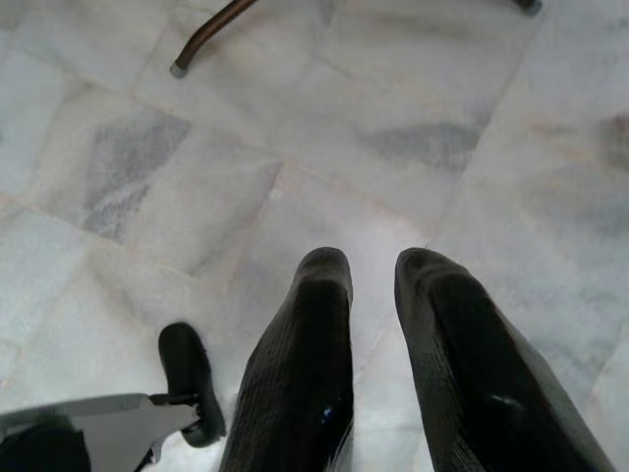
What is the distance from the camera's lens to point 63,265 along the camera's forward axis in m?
0.687

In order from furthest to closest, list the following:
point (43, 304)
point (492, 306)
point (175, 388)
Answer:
point (43, 304) > point (175, 388) > point (492, 306)

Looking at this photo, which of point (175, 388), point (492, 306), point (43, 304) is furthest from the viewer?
point (43, 304)

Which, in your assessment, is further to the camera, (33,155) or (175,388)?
(33,155)

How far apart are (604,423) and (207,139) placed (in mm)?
788

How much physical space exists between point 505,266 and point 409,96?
0.327 metres

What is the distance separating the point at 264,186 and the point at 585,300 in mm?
551

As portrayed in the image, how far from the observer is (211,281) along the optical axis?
26.11 inches

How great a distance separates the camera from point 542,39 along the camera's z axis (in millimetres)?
681

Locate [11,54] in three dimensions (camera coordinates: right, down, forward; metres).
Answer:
(-0.602, -0.351, 0.777)

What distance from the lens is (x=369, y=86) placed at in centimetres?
68.8

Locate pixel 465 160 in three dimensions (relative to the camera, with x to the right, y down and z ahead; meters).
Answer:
(0.250, -0.120, 0.663)

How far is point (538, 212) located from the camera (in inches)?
25.43

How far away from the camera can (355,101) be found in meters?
0.686

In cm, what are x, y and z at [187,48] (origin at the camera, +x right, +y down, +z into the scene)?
(-21.5, -30.5, 65.4)

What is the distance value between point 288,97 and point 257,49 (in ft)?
0.360

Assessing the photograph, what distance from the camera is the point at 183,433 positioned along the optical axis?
57.8cm

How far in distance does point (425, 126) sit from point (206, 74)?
39.9 cm

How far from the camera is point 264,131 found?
0.690m

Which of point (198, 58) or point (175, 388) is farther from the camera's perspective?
point (198, 58)

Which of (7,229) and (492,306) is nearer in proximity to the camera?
(492,306)

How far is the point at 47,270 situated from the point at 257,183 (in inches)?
15.76

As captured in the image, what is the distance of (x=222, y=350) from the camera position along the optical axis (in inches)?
25.48
